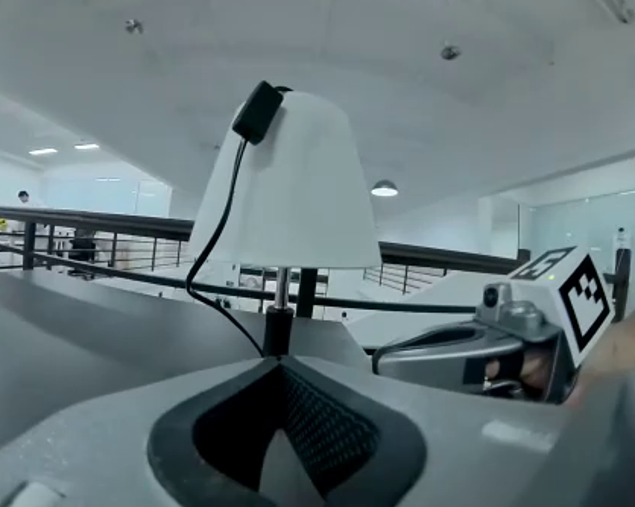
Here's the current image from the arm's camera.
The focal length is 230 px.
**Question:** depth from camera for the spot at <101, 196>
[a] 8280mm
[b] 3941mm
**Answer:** b

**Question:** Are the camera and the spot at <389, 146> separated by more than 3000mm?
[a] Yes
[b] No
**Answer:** a

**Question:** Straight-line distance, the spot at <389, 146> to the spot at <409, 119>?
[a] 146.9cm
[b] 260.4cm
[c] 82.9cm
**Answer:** c

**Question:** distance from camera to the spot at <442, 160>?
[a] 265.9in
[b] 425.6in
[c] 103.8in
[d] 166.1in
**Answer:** d

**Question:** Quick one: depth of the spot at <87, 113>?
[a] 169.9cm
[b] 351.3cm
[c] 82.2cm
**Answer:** a

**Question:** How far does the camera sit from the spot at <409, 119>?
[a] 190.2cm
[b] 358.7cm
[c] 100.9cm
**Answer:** b

